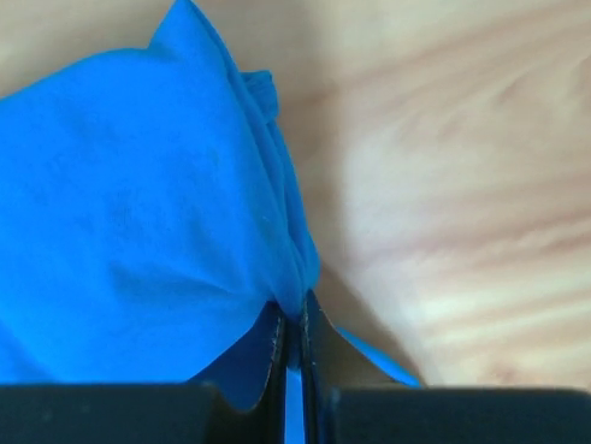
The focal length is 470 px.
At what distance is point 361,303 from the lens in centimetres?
17.7

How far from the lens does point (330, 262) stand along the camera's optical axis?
17.1cm

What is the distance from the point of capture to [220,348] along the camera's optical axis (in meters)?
0.17

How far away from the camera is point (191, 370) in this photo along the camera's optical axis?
169 millimetres

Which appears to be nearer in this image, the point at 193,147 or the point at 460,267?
the point at 193,147

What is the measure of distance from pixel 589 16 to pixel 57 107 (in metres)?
0.17

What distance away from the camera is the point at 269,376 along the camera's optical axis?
0.267 ft

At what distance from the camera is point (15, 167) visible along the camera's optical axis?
0.15 metres

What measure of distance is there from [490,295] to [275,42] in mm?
121

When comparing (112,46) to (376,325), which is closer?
(112,46)

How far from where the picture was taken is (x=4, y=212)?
15.4cm

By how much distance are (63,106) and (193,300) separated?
74mm

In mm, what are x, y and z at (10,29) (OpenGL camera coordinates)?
(-87, 59, -143)

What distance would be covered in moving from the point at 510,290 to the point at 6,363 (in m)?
0.19

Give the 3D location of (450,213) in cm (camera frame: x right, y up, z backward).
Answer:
(5.5, 0.3, -16.6)

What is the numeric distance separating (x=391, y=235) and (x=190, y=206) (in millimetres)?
71

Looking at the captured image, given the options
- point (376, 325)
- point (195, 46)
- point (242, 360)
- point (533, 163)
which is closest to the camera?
point (242, 360)

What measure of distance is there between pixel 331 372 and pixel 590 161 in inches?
5.18

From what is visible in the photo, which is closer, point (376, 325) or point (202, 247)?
point (202, 247)

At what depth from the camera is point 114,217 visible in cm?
15.4

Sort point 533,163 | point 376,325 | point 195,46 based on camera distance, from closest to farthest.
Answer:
point 195,46 < point 533,163 < point 376,325

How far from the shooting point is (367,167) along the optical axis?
0.522 feet

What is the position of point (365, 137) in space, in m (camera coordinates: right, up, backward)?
(0.023, 0.028, -0.156)
